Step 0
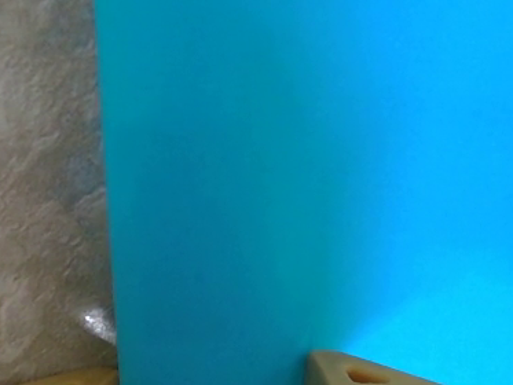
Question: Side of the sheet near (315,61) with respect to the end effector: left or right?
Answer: right

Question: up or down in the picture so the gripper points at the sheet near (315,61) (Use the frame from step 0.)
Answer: up

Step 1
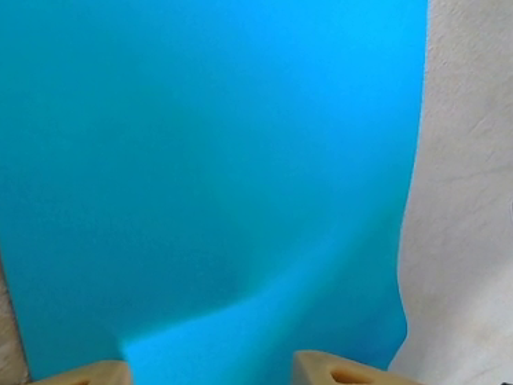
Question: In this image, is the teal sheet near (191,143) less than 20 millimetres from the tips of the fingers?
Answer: no

